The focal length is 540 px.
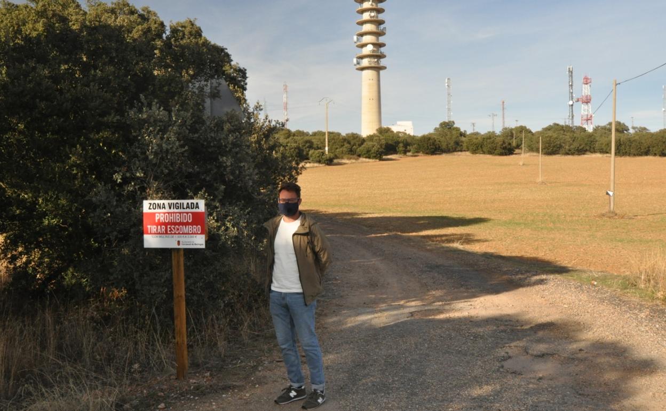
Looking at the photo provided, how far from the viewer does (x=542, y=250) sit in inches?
715

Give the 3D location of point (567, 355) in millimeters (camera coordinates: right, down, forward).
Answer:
(2984, 1909, 6902)

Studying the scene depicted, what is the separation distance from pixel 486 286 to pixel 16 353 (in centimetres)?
860

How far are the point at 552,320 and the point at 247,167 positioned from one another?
547 cm

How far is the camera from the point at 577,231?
79.4 ft

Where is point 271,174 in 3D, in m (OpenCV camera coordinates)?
(-1.68, -0.85, 14.74)

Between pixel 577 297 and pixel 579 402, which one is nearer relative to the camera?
pixel 579 402

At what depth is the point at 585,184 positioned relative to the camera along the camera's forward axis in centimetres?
5716

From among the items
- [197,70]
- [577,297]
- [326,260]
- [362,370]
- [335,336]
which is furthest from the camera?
[197,70]

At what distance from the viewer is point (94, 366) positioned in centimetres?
679

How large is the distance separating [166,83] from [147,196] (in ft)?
9.28

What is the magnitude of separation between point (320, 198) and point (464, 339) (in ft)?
131

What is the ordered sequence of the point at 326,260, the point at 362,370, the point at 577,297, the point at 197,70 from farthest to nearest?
the point at 197,70
the point at 577,297
the point at 362,370
the point at 326,260

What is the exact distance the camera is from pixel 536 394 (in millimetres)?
5633

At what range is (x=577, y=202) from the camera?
132 ft

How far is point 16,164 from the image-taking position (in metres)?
7.75

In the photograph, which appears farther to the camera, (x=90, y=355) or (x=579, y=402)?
(x=90, y=355)

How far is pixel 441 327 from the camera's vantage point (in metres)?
8.27

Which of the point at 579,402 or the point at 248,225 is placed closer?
the point at 579,402

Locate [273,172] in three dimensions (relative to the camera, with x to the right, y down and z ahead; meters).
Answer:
(-1.64, -0.91, 14.96)

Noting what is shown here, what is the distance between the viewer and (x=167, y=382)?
6184 mm

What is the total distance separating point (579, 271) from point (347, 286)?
6.22 m

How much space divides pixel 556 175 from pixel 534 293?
62043mm
